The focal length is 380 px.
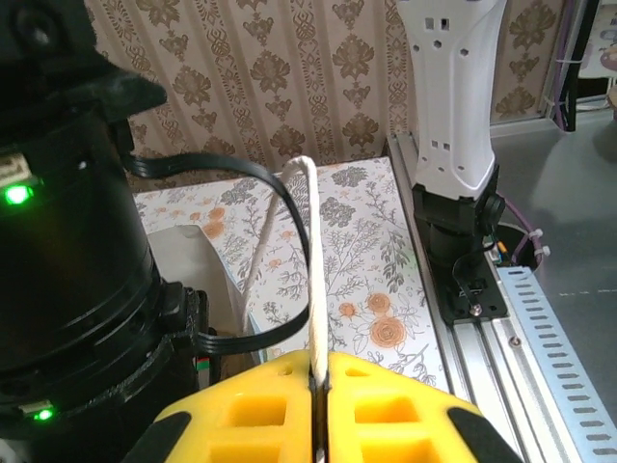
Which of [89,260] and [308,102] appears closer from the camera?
[89,260]

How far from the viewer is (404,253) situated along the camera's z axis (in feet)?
1.678

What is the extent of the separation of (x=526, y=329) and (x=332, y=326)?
8.45 inches

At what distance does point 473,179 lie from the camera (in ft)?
1.105

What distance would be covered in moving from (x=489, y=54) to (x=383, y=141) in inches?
18.47

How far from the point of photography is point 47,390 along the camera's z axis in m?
0.088

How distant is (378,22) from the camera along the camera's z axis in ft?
1.912

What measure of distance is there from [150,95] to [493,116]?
732 millimetres

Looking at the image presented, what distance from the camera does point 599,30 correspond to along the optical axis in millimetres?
683

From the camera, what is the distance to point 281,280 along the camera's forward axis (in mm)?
516

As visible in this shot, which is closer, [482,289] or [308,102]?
[482,289]

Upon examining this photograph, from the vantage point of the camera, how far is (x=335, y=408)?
0.066 m

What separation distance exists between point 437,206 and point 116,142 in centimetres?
33.6

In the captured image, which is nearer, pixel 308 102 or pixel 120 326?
pixel 120 326

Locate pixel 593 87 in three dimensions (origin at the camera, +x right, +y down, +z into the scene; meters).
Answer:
(0.513, -0.263, 0.677)

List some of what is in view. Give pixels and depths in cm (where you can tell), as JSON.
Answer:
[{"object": "rail", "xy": [550, 328], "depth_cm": 40.1}, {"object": "cord", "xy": [315, 251]}, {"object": "arm shell", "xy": [448, 96], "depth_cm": 28.5}, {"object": "motor", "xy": [67, 242], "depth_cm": 7.8}]

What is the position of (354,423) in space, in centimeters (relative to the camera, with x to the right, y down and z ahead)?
(0.7, 3.1, 6.1)

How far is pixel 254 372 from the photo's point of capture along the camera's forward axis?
79mm
